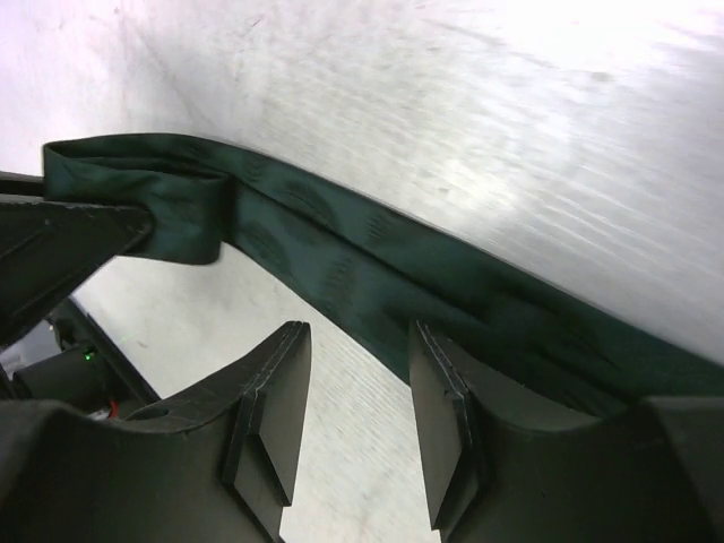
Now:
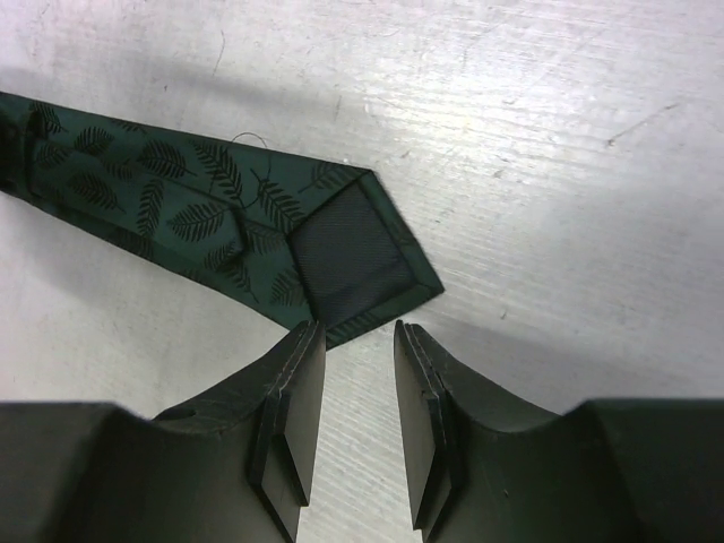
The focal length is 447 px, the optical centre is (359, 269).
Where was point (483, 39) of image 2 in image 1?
out of view
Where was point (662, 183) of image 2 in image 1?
out of view
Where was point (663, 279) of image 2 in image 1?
out of view
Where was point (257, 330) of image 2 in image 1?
hidden
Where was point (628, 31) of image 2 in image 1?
out of view
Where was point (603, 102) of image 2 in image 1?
out of view
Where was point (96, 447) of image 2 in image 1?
on the gripper
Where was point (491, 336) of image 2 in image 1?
out of view
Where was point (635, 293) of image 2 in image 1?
out of view
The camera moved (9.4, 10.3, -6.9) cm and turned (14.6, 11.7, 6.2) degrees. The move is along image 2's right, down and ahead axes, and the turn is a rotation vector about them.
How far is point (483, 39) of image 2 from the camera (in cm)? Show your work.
Match in image 1: out of view, so can't triangulate
Depth by eye ~ 15.6 cm
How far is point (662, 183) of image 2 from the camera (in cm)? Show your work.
Match in image 1: out of view, so can't triangulate
Depth by eye ~ 13.9 cm
